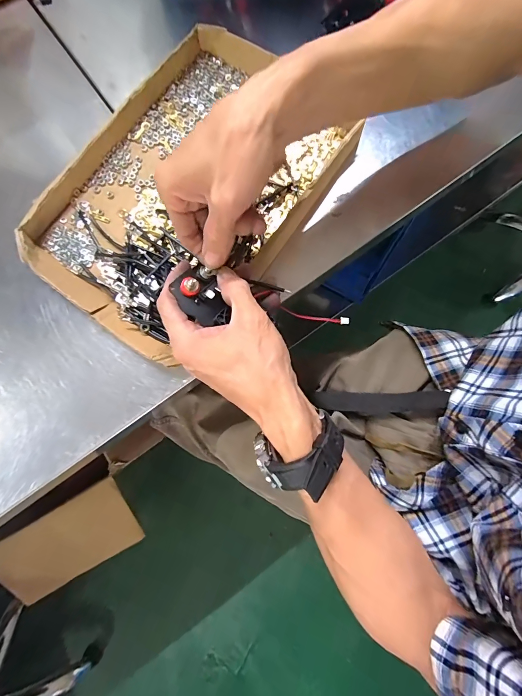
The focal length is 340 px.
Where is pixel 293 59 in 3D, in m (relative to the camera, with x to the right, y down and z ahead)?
(0.020, -0.182, 0.199)

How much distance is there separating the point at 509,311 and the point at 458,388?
36.79 inches

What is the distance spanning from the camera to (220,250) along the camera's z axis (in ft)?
0.85

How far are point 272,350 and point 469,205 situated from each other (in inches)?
42.74

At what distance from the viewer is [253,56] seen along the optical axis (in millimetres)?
358

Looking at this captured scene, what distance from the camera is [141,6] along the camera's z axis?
1.356ft

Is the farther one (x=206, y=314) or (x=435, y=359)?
(x=435, y=359)

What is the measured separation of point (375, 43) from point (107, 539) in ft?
2.91

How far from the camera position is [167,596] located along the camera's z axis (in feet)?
3.55

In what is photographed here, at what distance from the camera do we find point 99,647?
100.4 centimetres

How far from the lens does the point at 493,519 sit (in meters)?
0.28

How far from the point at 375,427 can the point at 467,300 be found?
920 mm

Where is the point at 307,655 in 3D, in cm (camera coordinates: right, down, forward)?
(14.5, 93.7, 111.5)

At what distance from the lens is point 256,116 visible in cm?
20.3

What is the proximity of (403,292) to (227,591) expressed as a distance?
1142 mm

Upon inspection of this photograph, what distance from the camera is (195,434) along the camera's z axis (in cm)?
45.7

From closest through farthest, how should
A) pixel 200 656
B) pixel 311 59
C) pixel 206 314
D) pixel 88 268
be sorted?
pixel 311 59
pixel 206 314
pixel 88 268
pixel 200 656

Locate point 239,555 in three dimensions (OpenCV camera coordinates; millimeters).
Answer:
(-69, 673, 1168)

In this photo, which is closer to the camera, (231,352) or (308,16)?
(231,352)

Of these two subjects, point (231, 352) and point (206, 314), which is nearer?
point (231, 352)

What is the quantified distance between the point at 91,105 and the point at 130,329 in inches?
11.43

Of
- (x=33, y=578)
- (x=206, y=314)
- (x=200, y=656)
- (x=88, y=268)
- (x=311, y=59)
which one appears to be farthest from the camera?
(x=200, y=656)

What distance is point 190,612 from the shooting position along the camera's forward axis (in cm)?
107.2
